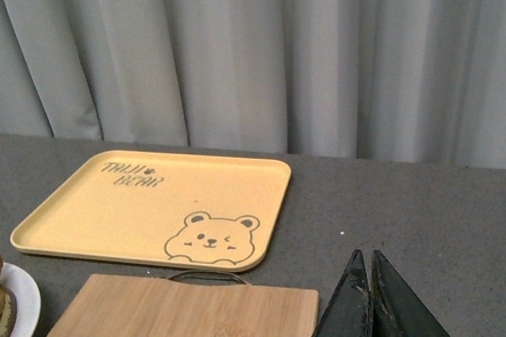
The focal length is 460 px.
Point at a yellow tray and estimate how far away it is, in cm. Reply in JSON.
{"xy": [147, 208], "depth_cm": 59.2}
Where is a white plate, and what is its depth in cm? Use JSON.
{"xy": [13, 279], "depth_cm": 44.5}
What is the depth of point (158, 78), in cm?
66.4
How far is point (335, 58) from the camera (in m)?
0.638
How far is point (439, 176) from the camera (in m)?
0.659
